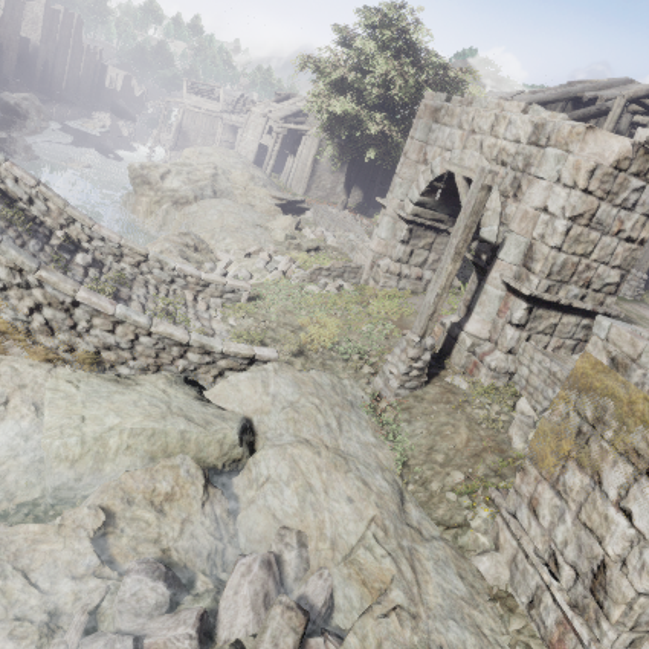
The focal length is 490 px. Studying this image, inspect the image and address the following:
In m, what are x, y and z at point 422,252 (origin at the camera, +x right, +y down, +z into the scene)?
(3.18, -2.37, 15.44)

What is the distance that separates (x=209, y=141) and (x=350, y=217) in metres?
45.4

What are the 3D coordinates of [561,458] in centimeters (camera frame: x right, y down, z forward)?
(307, 170, 636)

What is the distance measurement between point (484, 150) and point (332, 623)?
1054cm

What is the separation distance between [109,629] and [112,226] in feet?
67.7

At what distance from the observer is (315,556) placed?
710 cm

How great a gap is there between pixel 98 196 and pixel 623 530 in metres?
29.5

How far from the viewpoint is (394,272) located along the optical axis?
49.9 ft

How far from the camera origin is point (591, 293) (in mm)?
10608

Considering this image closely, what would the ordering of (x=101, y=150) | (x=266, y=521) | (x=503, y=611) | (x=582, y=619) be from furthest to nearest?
(x=101, y=150) > (x=266, y=521) > (x=503, y=611) > (x=582, y=619)

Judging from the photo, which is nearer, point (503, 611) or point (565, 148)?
point (503, 611)

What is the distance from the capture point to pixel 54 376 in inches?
356

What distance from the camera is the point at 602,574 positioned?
5.57m

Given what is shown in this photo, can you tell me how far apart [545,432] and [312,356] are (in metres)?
6.17

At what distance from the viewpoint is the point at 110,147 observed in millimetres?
51946

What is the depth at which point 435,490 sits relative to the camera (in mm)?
8265

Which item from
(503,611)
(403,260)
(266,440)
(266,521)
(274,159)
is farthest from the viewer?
(274,159)

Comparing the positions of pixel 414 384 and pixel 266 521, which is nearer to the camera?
pixel 266 521

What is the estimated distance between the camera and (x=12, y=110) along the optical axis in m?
40.1

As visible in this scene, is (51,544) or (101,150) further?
(101,150)

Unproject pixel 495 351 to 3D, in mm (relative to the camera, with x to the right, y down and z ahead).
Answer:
(3793, 559, 10703)

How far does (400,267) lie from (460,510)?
8.82 m

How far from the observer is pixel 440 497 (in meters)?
8.20
